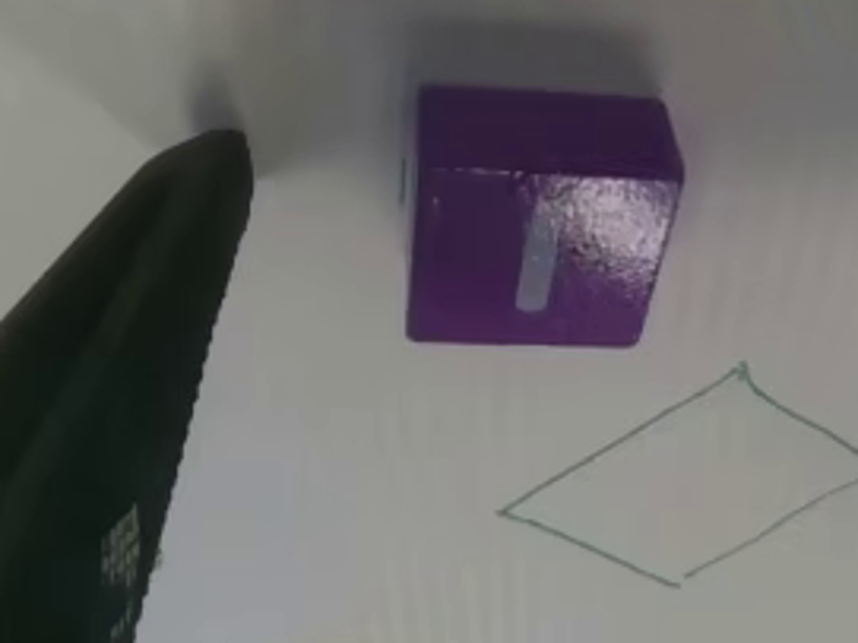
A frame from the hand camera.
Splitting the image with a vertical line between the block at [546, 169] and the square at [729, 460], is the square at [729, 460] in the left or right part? right
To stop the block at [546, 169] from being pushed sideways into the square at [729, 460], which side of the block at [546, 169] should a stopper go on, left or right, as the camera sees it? right
